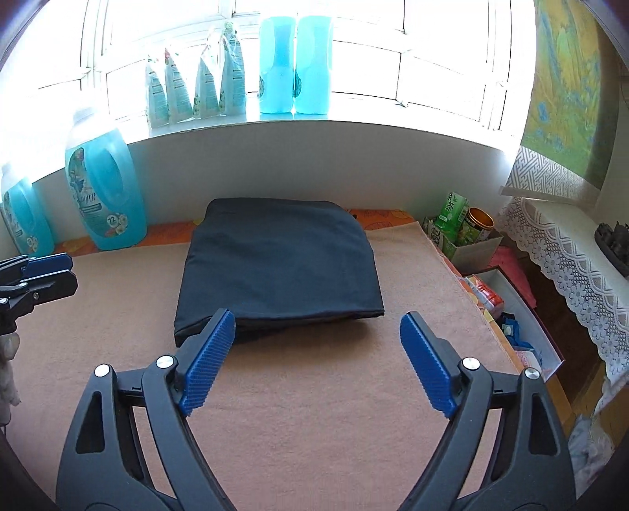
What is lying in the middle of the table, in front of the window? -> It is a folded piece of dark fabric.
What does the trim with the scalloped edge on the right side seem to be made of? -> White lace fabric
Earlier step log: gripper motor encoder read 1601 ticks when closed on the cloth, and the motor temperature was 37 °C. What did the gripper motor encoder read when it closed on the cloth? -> The gripper motor encoder read 1601 ticks.
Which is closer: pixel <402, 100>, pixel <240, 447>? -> Of pixel <402, 100> and pixel <240, 447>, the shallower in depth is pixel <240, 447>.
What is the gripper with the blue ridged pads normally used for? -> It is used for grasping and holding objects.
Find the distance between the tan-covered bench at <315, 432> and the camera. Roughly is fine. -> The camera is separated from the tan-covered bench at <315, 432> by 17cm.
